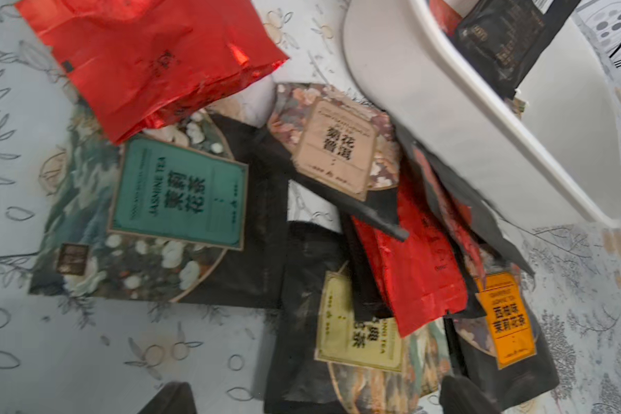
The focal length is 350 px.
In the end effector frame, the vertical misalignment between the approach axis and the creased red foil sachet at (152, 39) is eight centimetres up.
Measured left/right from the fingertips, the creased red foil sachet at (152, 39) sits six centimetres to the left.
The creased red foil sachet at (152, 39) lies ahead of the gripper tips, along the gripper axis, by eight centimetres.
